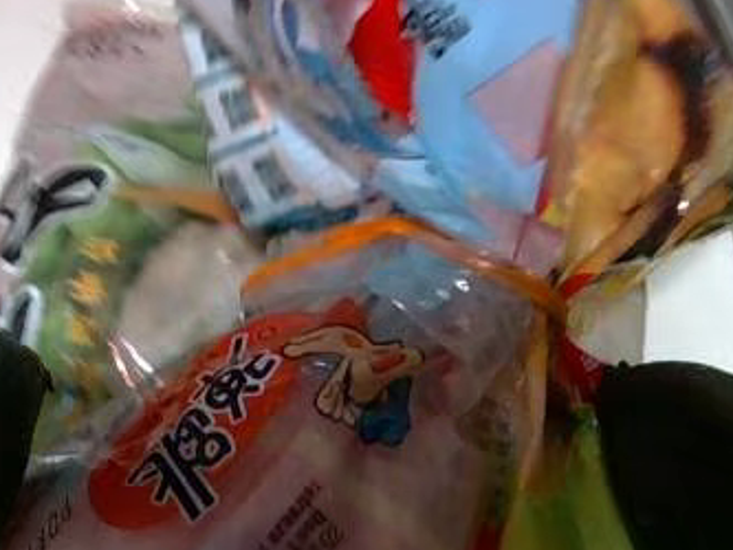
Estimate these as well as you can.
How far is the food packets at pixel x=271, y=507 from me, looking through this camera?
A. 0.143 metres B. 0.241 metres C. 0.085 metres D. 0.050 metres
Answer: C. 0.085 metres
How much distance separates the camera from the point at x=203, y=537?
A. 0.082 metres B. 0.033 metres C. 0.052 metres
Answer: A. 0.082 metres
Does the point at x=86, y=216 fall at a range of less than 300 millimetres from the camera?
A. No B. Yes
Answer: B. Yes
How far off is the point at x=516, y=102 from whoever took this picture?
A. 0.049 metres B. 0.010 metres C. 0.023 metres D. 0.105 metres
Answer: D. 0.105 metres
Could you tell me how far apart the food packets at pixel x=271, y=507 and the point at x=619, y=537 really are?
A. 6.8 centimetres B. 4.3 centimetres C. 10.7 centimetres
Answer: B. 4.3 centimetres
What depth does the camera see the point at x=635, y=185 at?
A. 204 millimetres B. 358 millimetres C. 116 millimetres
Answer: C. 116 millimetres
